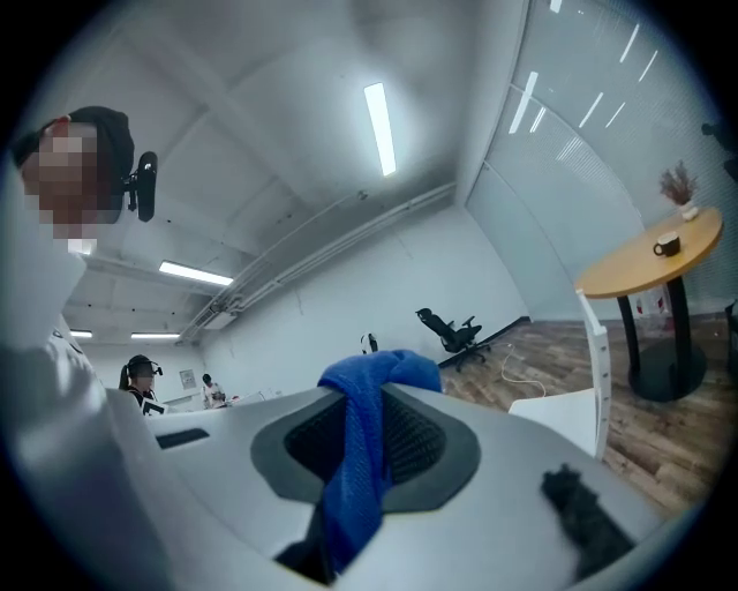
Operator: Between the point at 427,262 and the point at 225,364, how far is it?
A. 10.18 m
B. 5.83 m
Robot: B
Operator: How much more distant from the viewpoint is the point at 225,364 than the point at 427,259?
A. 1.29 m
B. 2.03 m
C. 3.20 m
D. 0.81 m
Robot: D
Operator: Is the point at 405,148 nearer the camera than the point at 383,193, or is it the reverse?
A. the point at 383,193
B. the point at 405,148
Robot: B
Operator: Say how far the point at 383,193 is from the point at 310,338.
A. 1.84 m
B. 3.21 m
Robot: B
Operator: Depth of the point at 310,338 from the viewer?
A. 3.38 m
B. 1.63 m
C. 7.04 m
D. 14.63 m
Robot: A
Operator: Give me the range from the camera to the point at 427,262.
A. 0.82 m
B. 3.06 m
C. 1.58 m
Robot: B
